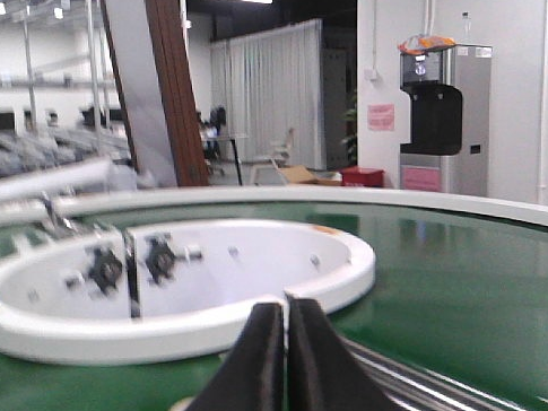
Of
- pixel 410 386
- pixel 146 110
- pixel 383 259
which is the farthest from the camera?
pixel 146 110

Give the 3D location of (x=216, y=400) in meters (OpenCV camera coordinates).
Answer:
(-0.008, 0.027, 0.079)

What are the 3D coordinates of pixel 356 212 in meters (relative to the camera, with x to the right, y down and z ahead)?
(0.219, 0.020, 1.460)

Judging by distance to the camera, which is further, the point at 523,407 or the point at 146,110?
the point at 146,110

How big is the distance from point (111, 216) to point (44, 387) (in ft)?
3.167

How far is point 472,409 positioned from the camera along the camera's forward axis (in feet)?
1.714

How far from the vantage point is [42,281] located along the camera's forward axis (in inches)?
37.74

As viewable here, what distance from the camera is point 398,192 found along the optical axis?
5.125ft

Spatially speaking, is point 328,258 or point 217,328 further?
point 328,258

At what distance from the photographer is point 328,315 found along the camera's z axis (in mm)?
763

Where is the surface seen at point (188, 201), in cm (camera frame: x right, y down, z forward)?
(-25.4, -1.2, 166.8)

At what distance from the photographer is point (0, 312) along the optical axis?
704 millimetres

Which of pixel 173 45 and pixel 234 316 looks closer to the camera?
pixel 234 316

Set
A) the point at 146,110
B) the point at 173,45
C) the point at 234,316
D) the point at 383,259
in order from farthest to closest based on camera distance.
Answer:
1. the point at 146,110
2. the point at 173,45
3. the point at 383,259
4. the point at 234,316

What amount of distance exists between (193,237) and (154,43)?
1046mm

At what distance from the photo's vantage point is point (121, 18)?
2122mm

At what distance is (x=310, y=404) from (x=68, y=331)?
62.0 cm

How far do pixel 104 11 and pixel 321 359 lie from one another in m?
2.400

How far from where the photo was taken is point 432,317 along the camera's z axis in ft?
2.436

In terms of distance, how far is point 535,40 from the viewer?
3104 mm

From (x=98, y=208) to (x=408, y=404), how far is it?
121.0 centimetres

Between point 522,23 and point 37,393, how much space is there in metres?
3.283

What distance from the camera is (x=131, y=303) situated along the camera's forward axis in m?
1.116
